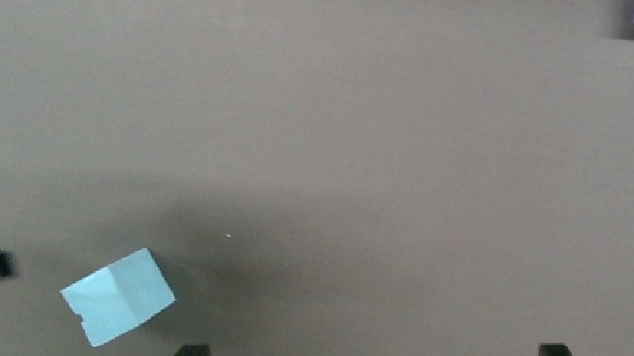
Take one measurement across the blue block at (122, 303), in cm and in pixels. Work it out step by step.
Physical size ≈ 6.3 cm
Opposite edges: (103, 269), (136, 328)
Size in pixels = sqrt((136 - 103)^2 + (328 - 269)^2) = 68 px
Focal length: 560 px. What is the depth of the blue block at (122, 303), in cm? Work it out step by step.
Distance = focal length * physical size / size in pixels = 560 * 6.3 / 68 = 51.9 cm
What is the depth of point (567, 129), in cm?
48.9
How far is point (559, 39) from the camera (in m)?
0.48
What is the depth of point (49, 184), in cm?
55.8
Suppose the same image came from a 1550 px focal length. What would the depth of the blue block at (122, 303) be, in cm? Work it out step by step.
Distance = focal length * physical size / size in pixels = 1550 * 6.3 / 68 = 143.6 cm
